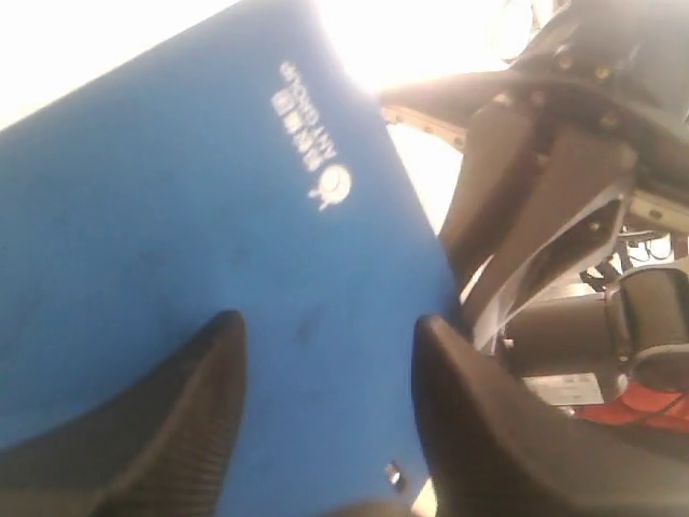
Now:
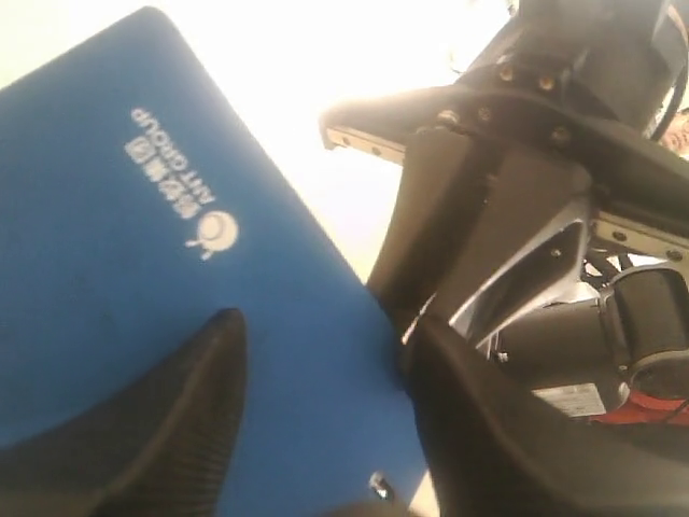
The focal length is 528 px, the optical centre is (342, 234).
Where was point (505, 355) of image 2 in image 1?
[511, 342]
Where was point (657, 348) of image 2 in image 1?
[657, 341]
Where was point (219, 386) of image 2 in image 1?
on the gripper
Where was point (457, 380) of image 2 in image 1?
on the gripper
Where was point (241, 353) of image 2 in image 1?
on the gripper
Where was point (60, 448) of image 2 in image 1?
on the gripper
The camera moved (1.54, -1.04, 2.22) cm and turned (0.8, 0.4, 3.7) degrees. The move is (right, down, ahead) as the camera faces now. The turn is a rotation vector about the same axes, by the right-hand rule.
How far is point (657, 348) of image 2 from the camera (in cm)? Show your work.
Same point in image 1: (657, 341)
Lens distortion: small
Without the rotation = (657, 341) rotated by (-0.8, -0.4, -3.7) degrees = (659, 328)
Shift in y = 328 - 348 = -20 px
Pixels from centre = 328 - 234 = 94 px
Depth = (focal length * move down - pixels from centre * move ahead) / shift = (528 * (-1.04) - 94 * 2.22) / (-20) = (-549.12 - 208.68) / (-20) = -757.8 / (-20) = 37.9 cm
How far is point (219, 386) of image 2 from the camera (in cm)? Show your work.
Same point in image 1: it moves with the camera, so can't triangulate
Depth by eye: about 9.4 cm
